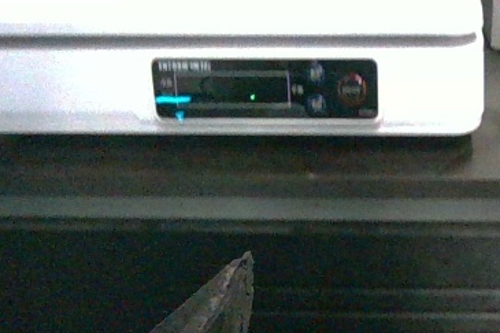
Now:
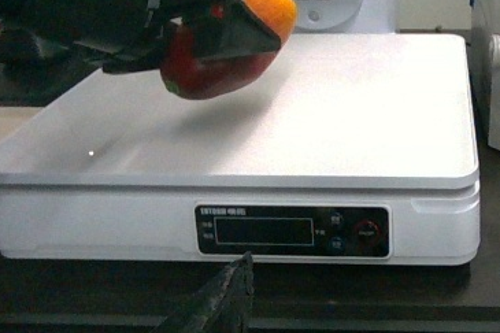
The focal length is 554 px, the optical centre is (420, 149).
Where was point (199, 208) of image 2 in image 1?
[156, 63]
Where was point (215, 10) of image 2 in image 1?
moved
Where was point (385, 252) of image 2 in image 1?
[374, 113]
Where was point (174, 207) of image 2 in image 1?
[128, 63]
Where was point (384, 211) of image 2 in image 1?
[371, 64]
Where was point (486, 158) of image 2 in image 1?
[489, 59]
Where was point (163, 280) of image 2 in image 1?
[119, 158]
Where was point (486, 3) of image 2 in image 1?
out of view
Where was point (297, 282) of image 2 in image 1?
[273, 159]
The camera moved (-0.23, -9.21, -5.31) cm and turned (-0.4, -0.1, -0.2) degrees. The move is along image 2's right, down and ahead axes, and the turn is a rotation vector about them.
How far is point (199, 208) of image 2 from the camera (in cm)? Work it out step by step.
Same point in image 1: (156, 63)
Lens distortion: small
With the camera's turn undone = (156, 63) rotated by (0.4, 0.1, 0.2) degrees = (157, 58)
Shift in y = 58 - 208 = -150 px
Pixels from centre = 58 - 149 = -91 px
Depth = (focal length * move down - pixels from centre * move ahead) / shift = (554 * (-9.21) - (-91) * (-5.31)) / (-150) = (-5102.34 - 483.21) / (-150) = -5585.55 / (-150) = 37.2 cm
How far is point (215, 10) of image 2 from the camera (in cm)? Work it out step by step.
Same point in image 1: it moved, so can't triangulate
Depth by eye ≈ 31.3 cm
